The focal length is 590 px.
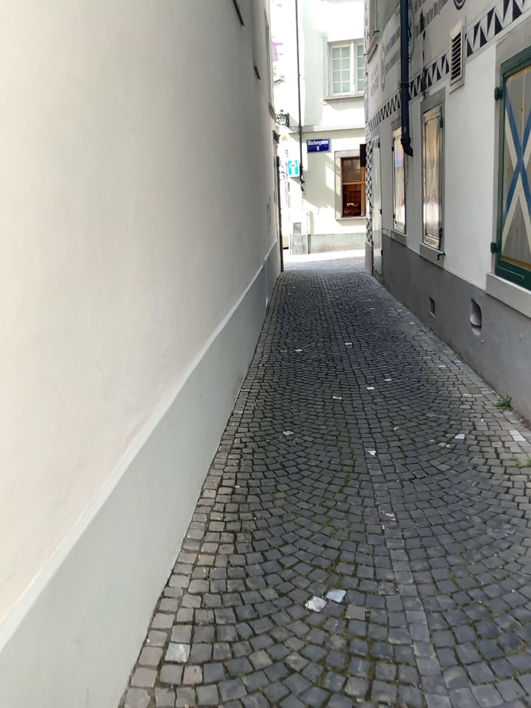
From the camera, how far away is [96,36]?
1.90m

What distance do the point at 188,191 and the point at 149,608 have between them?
2.17 metres

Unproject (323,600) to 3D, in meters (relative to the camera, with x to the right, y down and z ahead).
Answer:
(0.24, 1.04, 2.39)

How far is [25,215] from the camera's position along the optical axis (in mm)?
1405

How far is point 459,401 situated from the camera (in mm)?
4547

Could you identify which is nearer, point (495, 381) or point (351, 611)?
point (351, 611)

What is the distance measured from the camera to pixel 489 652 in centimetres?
208

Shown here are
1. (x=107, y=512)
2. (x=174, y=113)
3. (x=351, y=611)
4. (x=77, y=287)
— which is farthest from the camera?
(x=174, y=113)

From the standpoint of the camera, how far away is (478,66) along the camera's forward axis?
14.9 feet

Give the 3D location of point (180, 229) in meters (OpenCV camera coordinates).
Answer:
(-0.44, -0.61, 3.08)

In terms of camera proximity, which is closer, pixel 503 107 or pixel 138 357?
pixel 138 357

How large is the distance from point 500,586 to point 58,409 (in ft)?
6.28

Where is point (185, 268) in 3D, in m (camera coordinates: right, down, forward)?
(-0.43, -0.43, 3.21)

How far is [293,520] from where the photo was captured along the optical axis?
3.00m

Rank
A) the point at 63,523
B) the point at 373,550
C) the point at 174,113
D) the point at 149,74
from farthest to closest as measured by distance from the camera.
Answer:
the point at 174,113
the point at 373,550
the point at 149,74
the point at 63,523

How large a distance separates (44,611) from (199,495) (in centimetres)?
181

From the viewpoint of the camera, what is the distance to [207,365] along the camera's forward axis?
12.0ft

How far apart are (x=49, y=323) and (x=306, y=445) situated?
2.63 m

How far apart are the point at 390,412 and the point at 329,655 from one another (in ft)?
8.24

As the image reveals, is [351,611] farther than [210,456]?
No

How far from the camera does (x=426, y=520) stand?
2945 millimetres

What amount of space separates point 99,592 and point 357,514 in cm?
162

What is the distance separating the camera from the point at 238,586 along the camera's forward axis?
97.0 inches
